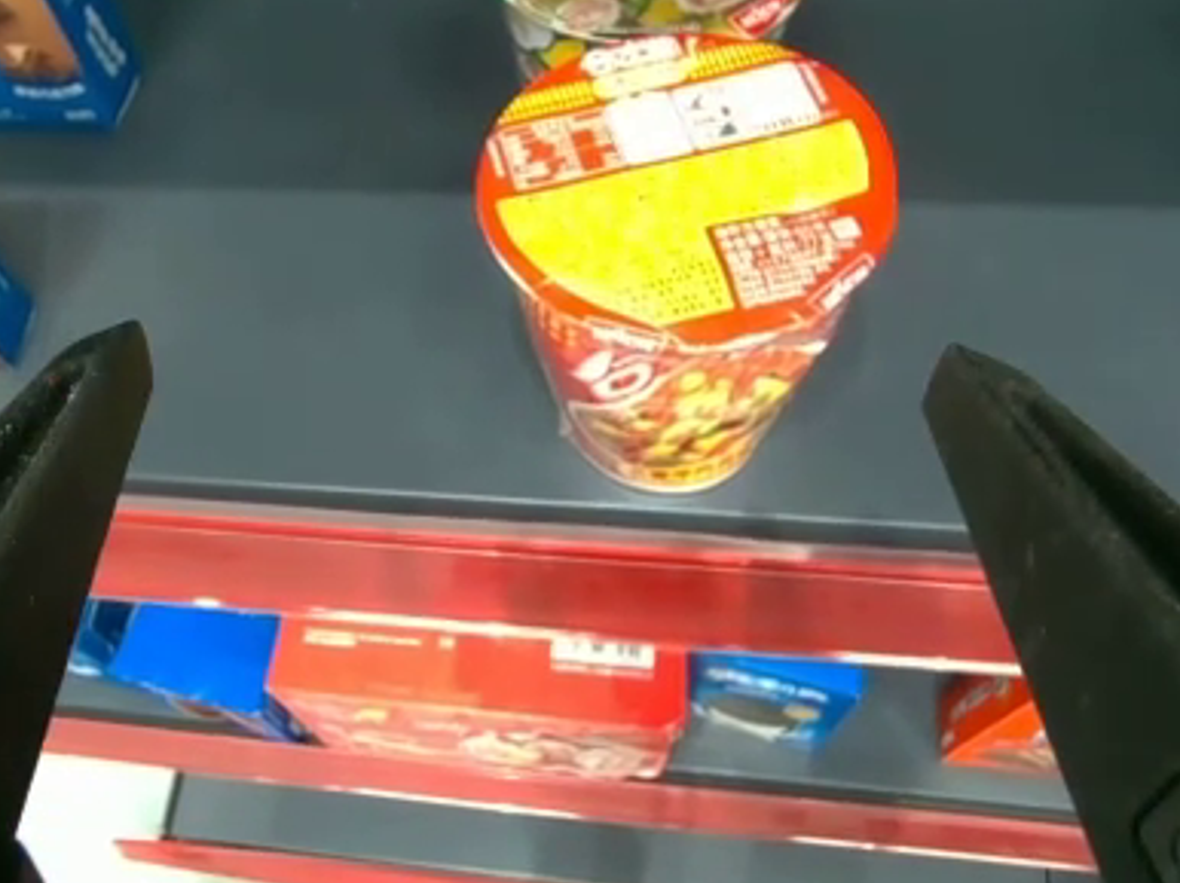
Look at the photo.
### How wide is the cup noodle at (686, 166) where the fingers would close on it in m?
around 0.089 m

